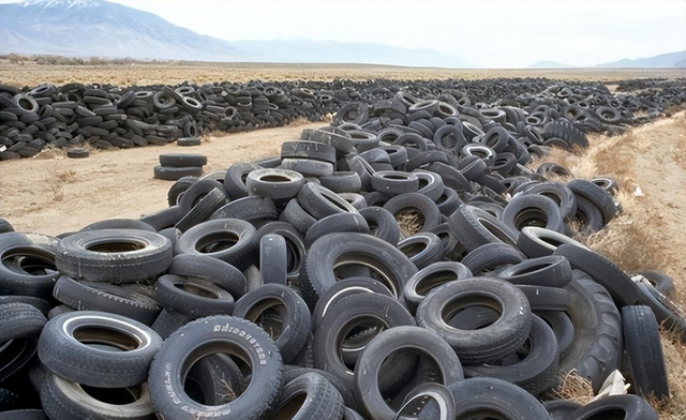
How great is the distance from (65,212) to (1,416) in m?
7.80

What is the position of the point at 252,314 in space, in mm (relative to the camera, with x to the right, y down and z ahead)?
(-832, 960, 5059)

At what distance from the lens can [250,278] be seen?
5.96 m

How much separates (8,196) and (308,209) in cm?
819

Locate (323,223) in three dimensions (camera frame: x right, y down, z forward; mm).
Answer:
(-236, 160, 6559)

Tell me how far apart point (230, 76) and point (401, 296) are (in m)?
55.2

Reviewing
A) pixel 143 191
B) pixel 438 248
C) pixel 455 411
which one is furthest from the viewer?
pixel 143 191

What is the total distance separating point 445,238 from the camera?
7781 millimetres

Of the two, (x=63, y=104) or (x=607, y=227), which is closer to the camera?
(x=607, y=227)

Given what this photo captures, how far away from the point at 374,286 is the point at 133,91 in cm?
1656

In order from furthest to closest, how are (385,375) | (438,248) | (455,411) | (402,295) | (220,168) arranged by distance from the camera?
(220,168)
(438,248)
(402,295)
(385,375)
(455,411)

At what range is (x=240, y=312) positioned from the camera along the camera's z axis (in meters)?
4.95

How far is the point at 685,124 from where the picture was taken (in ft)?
87.7

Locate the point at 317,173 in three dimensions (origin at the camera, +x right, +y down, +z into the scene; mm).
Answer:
(-385, -565, 8414)

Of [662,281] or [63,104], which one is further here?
[63,104]

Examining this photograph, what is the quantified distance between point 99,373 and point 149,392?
0.38m

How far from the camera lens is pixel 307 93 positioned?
2750 centimetres

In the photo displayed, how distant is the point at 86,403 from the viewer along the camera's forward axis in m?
3.84

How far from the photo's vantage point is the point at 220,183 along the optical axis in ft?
27.8

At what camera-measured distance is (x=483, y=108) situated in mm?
22297

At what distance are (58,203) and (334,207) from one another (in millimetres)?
7319

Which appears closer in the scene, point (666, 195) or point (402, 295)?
point (402, 295)

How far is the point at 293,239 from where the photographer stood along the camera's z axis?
6.72 m
